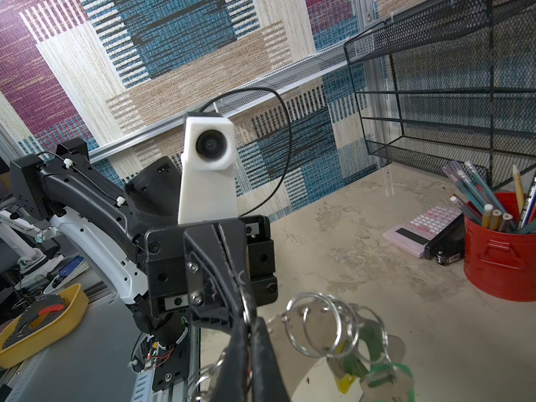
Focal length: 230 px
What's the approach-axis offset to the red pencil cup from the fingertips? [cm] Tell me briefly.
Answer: 17 centimetres or so.
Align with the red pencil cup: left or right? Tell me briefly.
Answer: My answer: right.
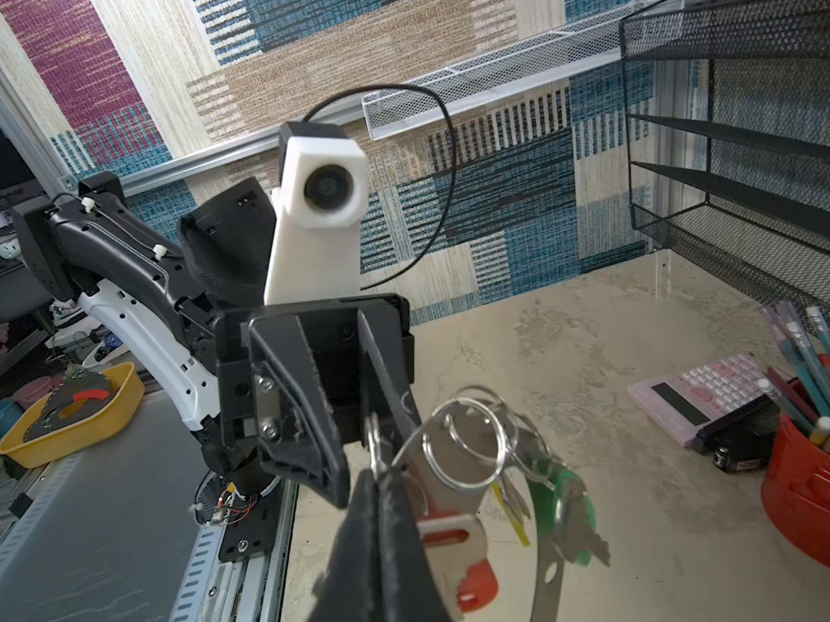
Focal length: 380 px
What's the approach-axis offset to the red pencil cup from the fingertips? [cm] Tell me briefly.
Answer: 13 centimetres or so.
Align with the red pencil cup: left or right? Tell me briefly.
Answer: My answer: right.
